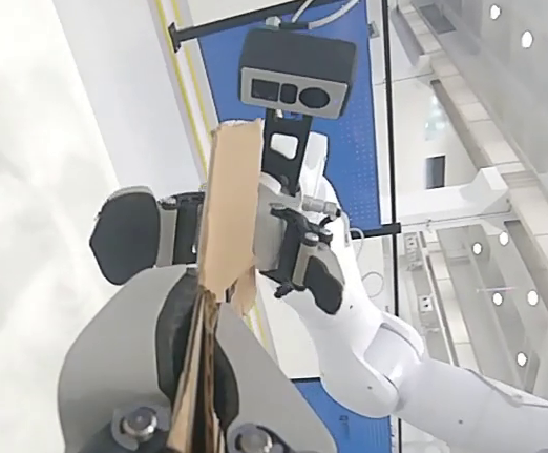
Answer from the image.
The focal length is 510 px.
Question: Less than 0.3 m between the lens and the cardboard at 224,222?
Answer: yes

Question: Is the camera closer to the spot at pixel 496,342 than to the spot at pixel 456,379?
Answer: no

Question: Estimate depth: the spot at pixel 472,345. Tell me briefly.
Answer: Maybe 6.00 m.

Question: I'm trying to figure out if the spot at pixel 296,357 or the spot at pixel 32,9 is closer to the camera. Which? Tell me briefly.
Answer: Pretty sure it's the spot at pixel 32,9.

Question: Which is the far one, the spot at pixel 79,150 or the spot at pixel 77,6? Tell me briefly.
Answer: That's the spot at pixel 77,6.

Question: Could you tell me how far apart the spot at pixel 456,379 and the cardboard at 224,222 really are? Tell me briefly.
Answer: 0.52 m or so.

